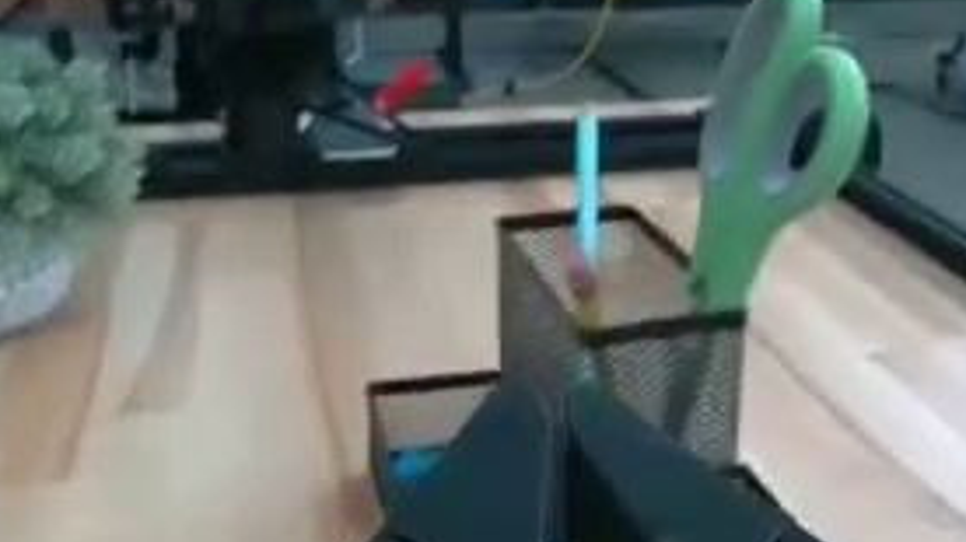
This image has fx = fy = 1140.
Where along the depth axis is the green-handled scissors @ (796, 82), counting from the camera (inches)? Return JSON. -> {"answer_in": 11.7}
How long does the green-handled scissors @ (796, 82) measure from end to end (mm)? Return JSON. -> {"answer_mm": 89}
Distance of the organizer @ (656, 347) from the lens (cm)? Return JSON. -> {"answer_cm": 32.8}
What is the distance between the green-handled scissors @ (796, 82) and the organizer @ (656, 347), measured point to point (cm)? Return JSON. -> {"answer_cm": 8.5}
